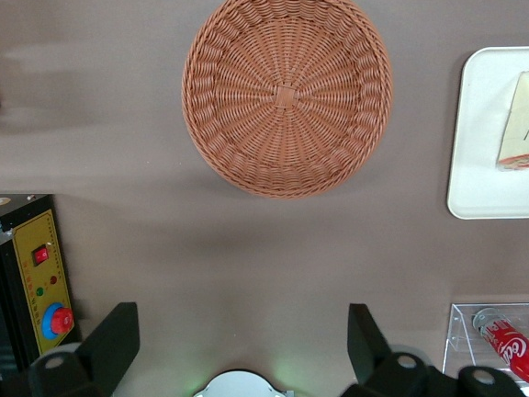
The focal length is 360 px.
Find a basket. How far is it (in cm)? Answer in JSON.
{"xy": [288, 87], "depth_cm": 52.8}
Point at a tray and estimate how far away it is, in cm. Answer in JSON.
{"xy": [487, 172], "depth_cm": 57.3}
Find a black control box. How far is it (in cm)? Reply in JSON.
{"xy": [30, 272], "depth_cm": 54.0}
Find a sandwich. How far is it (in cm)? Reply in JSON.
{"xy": [527, 122], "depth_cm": 50.5}
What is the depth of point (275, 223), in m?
0.608
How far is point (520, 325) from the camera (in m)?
0.644
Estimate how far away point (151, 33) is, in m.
0.527
